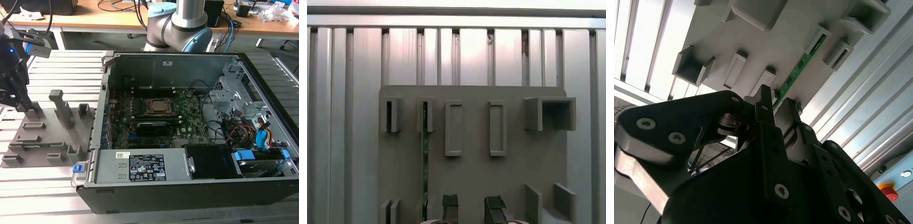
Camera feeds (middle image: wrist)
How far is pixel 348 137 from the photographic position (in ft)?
0.964

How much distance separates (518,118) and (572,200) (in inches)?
3.79

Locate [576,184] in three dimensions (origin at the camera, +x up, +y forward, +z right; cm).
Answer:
(-8.2, 30.0, 13.6)

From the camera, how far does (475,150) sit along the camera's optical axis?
28.9cm

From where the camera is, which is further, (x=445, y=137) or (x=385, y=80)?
(x=385, y=80)

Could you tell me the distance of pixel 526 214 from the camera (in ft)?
0.949

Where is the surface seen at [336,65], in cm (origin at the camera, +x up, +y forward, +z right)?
(5.2, 29.2, -13.4)

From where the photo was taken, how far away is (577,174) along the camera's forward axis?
0.984 ft

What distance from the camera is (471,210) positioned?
11.36 inches

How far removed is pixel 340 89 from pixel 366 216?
5.65 inches

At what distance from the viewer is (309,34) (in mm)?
292

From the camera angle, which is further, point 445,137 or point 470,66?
point 470,66

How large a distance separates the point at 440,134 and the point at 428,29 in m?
0.120

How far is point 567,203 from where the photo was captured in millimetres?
263

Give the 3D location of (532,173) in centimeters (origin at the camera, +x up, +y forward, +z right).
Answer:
(-6.7, 29.1, 8.3)

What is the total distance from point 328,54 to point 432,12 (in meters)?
0.126

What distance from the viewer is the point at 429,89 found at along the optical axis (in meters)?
0.288

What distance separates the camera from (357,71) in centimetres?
29.4

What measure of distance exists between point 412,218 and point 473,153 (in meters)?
0.096

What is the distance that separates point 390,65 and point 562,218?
24.0cm
